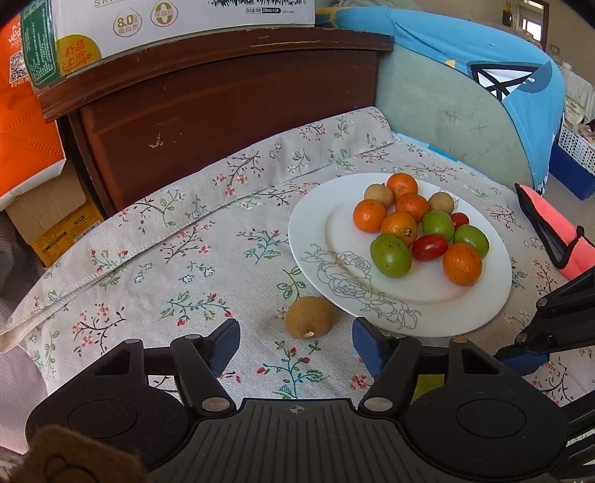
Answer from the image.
What does the small brown round fruit seen at (x=311, y=317) measure across (millimetres)? Number only.
Answer: 32
Where along the depth axis is the small brown round fruit seen at (x=311, y=317), counting from the camera (millimetres)? Number only.
Answer: 164
At what distance from the camera does the dark wooden headboard appear (millimetres)? Number only.
Answer: 213
